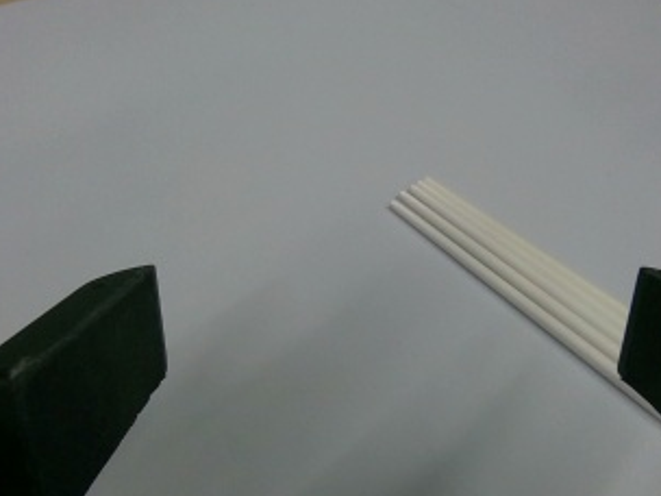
Given the surface at (601, 216) and the surface at (625, 449), the farther one from the lens is the surface at (601, 216).
Of the surface at (377, 259) and the surface at (590, 29), the more distant from the viewpoint is the surface at (590, 29).
Along the camera's viewing axis, the surface at (209, 438) is 14 cm out.
The camera depth at the surface at (259, 251) is 19 cm.
The distance from the camera to the surface at (196, 277) comes out to 18 cm.
